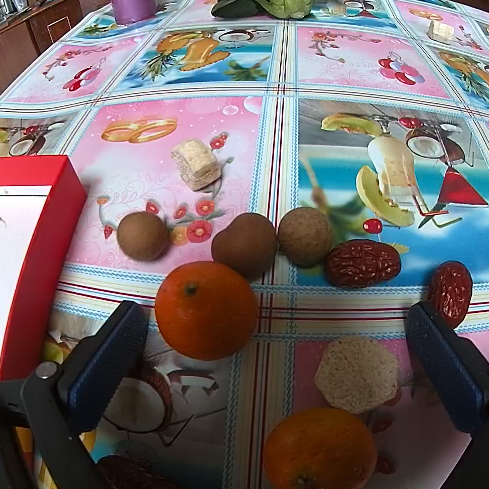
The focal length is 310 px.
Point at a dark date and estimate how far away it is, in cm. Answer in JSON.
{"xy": [355, 264], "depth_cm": 11.1}
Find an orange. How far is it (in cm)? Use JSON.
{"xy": [319, 457], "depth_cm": 6.3}
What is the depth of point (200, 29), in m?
0.281
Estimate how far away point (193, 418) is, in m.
0.090
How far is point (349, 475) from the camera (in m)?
0.059
